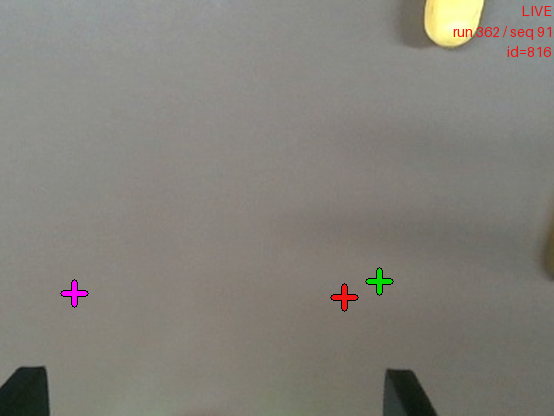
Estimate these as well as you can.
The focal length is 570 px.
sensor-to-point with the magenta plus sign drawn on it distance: 27 in.
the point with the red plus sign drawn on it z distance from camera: 27 in.
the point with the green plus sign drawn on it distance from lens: 26 in.
